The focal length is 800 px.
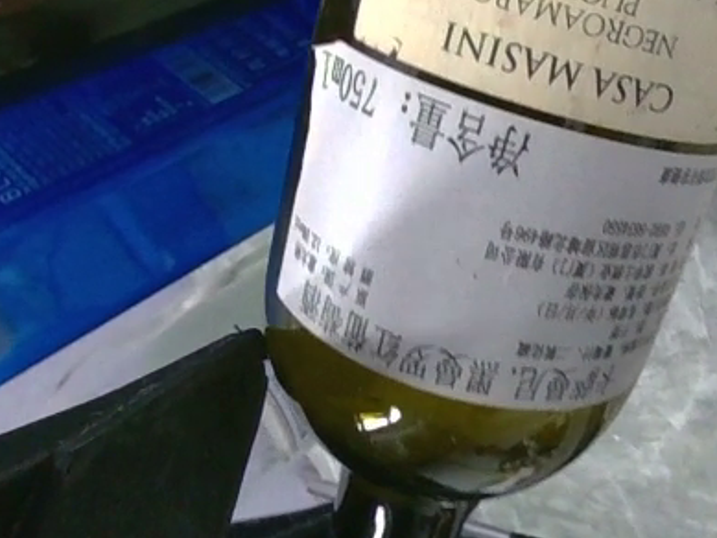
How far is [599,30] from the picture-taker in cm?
10.1

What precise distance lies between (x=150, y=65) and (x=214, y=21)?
2.5cm

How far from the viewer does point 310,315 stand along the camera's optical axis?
0.135 metres

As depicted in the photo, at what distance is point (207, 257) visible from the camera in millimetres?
294

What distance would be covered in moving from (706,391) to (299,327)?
0.190 meters

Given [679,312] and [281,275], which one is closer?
[281,275]

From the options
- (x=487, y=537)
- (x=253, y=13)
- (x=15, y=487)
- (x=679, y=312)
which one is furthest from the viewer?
(x=487, y=537)

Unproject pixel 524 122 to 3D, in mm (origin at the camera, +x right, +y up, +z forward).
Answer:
(23, 20, 108)

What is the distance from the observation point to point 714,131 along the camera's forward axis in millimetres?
113

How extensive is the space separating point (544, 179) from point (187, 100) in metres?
0.180

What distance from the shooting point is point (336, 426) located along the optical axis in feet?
0.460

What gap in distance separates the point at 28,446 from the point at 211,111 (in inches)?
7.18

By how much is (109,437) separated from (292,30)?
8.36 inches

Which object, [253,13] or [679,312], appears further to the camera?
[253,13]

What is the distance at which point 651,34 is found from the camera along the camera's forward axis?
10.1 centimetres

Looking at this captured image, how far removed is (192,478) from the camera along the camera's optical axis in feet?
0.408

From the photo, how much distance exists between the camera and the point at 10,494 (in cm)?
8.6

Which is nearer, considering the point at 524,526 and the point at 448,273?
the point at 448,273

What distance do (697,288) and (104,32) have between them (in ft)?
0.639

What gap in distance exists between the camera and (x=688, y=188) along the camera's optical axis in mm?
116

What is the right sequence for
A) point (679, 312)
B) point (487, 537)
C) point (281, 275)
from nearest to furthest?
1. point (281, 275)
2. point (679, 312)
3. point (487, 537)

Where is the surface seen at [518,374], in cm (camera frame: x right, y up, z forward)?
(2.5, -1.7, 12.5)

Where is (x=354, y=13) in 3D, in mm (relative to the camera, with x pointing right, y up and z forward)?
(0, 37, 116)
